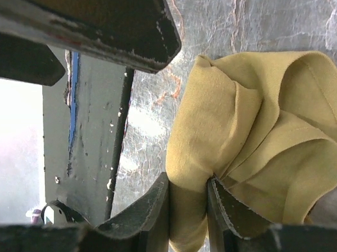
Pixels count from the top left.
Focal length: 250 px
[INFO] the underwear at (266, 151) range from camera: 5 inches
